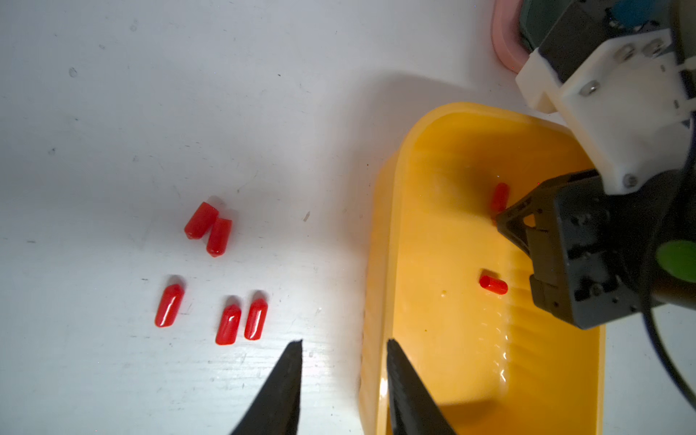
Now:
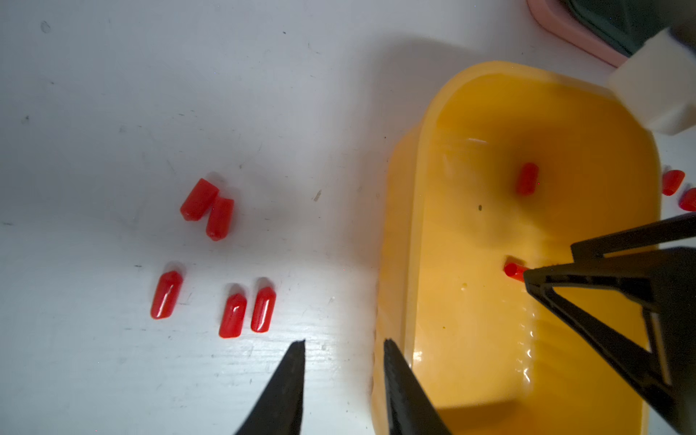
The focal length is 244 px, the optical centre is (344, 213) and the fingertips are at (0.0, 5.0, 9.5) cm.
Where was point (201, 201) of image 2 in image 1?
[203, 221]
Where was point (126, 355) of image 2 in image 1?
[130, 360]
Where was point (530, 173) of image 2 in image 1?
[503, 192]
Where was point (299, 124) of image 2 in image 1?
[291, 153]
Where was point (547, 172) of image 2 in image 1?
[517, 192]
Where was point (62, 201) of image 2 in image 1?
[80, 222]
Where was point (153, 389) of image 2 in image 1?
[153, 392]
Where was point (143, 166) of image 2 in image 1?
[152, 191]
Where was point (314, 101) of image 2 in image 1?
[304, 133]
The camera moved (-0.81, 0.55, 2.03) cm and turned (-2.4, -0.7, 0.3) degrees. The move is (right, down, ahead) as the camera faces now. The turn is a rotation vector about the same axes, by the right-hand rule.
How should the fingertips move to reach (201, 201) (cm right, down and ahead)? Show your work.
In image 1: (203, 221)
Lens distortion: small
With the camera's turn undone = (203, 221) rotated by (2.4, 0.7, -0.3) degrees = (207, 211)
Parallax in y = 211 - 201 = 10 px
Pixels from centre = 211 - 213 = -2 px
Depth = (focal length * move down - pixels from centre * move ahead) / parallax = (244 * 0.55 - (-2) * 2.03) / 10 = (134.2 - (-4.06)) / 10 = 138.26 / 10 = 13.8 cm
Right of the camera = (x - centre x) * depth / focal length = (201 - 344) * 13.8 / 244 = -8.1 cm
Down from the camera = (y - centre y) * depth / focal length = (201 - 213) * 13.8 / 244 = -0.7 cm
Offset = (right, down, depth) - fingertips = (-8.1, -0.7, 13.8) - (0.0, 5.0, 9.5) = (-8.1, -5.7, 4.3) cm
If I closed now, would that point be between the fingertips? no
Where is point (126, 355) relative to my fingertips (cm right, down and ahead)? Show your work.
In image 1: (130, 360)
Lens distortion: small
With the camera's turn undone = (130, 360) rotated by (2.4, 0.7, -0.3) degrees = (141, 346)
Parallax in x = 141 - 126 = 15 px
Pixels from centre = 141 - 344 = -203 px
Depth = (focal length * move right - pixels from centre * move ahead) / parallax = (244 * (-0.81) - (-203) * 2.03) / 15 = (-197.64 - (-412.09)) / 15 = 214.45 / 15 = 14.3 cm
Right of the camera: about -12.9 cm
Down from the camera: about 7.8 cm
Offset = (right, down, depth) - fingertips = (-12.9, 7.8, 14.3) - (0.0, 5.0, 9.5) = (-12.9, 2.8, 4.8) cm
If I closed now, would that point be between the fingertips? no
